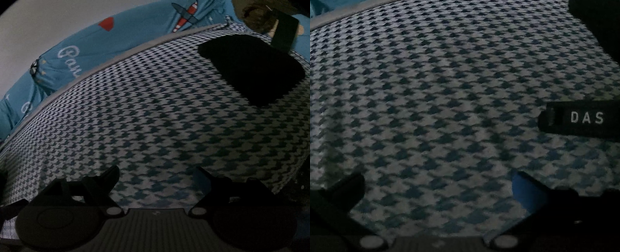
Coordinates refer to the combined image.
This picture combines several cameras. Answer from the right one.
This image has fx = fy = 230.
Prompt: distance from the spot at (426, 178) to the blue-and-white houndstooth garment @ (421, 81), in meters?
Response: 0.131 meters

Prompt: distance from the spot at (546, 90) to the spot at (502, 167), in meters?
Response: 0.119 meters

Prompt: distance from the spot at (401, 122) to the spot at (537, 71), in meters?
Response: 0.189 meters

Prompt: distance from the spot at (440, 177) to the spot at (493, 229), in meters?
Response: 0.069 meters

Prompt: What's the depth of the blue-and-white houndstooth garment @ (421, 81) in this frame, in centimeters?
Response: 28.8 centimeters

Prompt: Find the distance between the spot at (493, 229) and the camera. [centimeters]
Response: 18.5 centimeters

